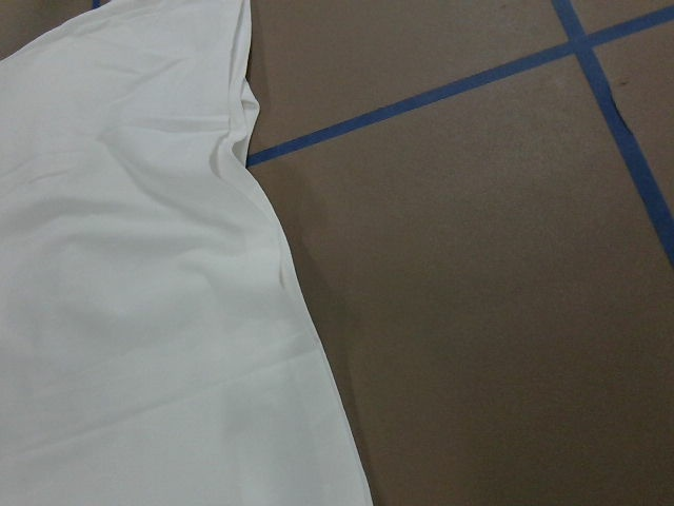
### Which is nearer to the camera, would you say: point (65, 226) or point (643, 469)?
Point (643, 469)

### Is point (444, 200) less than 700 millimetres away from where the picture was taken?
Yes

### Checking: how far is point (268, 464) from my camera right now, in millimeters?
273 millimetres

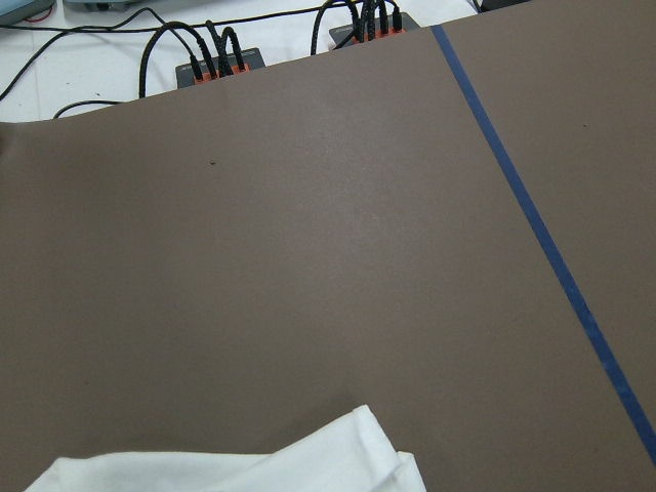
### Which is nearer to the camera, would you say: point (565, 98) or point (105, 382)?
Point (105, 382)

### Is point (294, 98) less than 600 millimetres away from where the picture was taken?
Yes

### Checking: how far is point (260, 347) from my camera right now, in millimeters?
312 millimetres

